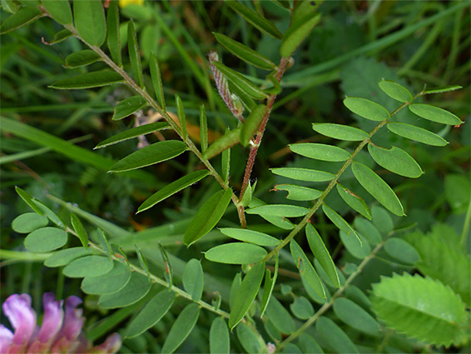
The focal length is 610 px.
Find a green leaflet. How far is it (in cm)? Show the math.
Location: (150, 156)
Opposite edges: (109, 171), (185, 144)
Apparent size = sqrt((185 - 109)^2 + (171 - 144)^2) = 81 px
Physical size ≈ 1.8 cm
Depth = focal length * physical size / apparent size = 610 * 1.8 / 81 = 13.6 cm
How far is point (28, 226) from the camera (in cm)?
16.1
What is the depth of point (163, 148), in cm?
13.8
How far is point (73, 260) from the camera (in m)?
0.17
